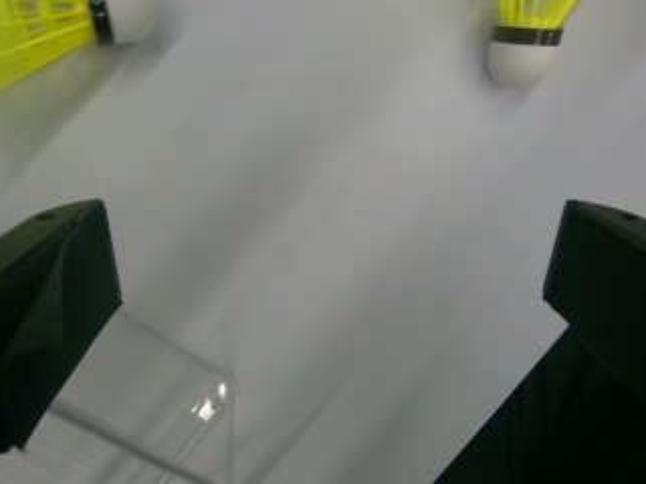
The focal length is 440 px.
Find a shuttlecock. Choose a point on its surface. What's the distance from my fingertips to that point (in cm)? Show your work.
Where the fingertips would meet: pixel (332, 223), depth ≈ 10.8 cm
Shuttlecock: pixel (527, 31), depth ≈ 16.8 cm
Forward = object depth − fingertip depth = 16.8 − 10.8 = 6.0 cm
Right of the fingertips ≈ 7.8 cm
Down from the fingertips ≈ -7.7 cm
Total distance = √(forward² + right² + down²) = √(6.0² + 7.8² + (-7.7)²) = 12.5 cm
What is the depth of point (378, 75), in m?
0.188
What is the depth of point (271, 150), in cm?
18.7
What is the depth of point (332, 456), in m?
0.224
